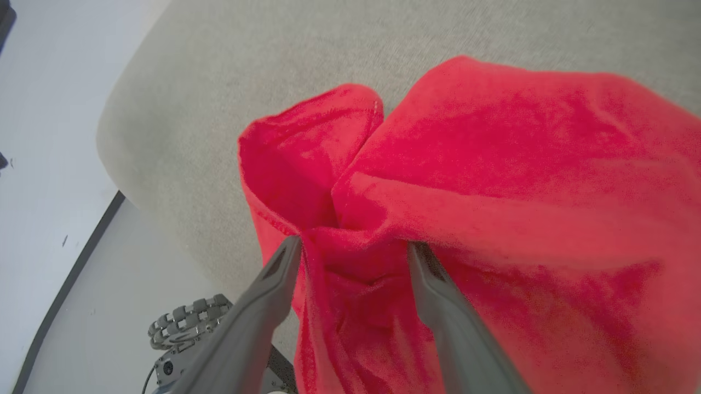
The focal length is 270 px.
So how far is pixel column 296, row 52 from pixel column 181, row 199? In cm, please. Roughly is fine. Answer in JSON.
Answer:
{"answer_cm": 19}
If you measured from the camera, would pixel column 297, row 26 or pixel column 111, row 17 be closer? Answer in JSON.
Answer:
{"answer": "pixel column 297, row 26"}
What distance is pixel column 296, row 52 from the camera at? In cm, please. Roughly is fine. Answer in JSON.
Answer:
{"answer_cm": 26}
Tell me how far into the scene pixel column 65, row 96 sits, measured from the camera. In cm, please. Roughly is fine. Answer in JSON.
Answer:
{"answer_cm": 65}
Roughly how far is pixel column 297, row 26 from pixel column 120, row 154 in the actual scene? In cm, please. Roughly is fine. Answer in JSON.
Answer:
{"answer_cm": 29}
